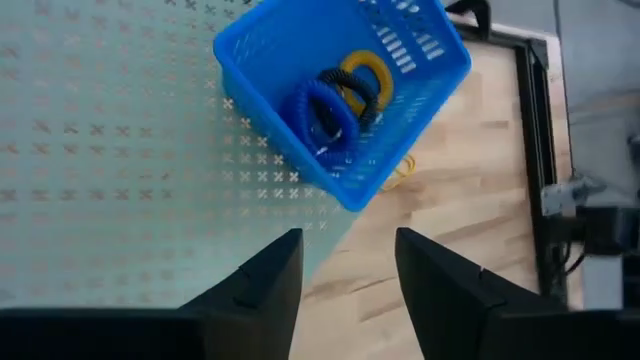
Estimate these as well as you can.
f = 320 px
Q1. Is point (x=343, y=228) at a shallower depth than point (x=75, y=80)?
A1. No.

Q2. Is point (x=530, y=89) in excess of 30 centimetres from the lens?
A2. Yes.

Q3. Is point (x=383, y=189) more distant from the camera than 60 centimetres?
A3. No.

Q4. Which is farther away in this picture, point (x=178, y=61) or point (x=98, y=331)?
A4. point (x=178, y=61)

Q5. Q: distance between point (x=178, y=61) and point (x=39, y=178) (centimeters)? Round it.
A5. 16

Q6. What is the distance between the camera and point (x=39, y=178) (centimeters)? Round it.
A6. 27

